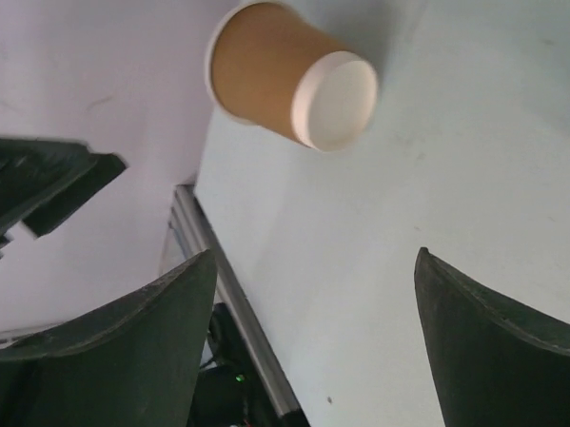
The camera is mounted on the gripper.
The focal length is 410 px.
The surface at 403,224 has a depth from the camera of 25.2 cm.
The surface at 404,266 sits 25.4 cm from the camera.
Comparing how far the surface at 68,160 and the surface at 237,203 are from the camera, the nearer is the surface at 68,160.
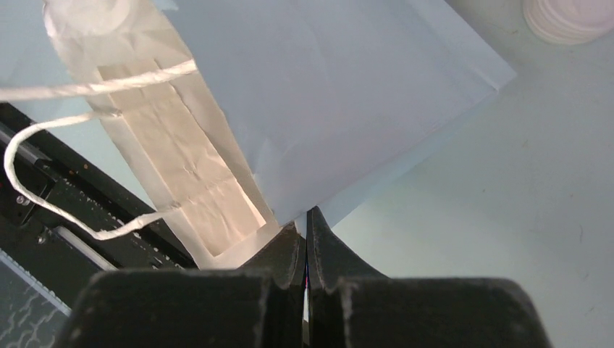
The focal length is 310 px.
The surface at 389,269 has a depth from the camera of 33.5 cm.
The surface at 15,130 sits 41.8 cm from the camera.
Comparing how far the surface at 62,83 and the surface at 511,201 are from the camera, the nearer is the surface at 511,201.
